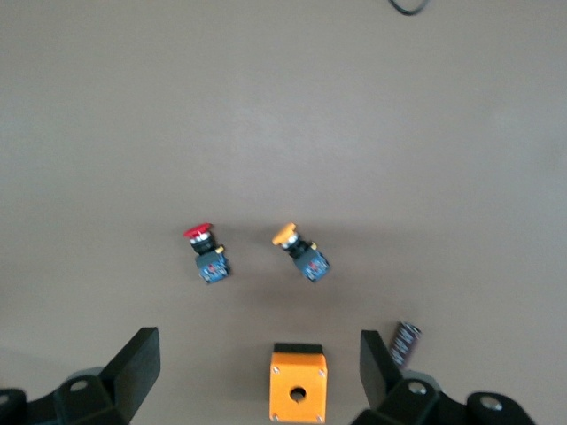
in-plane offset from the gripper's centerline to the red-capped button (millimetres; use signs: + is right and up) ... (-102, +4)
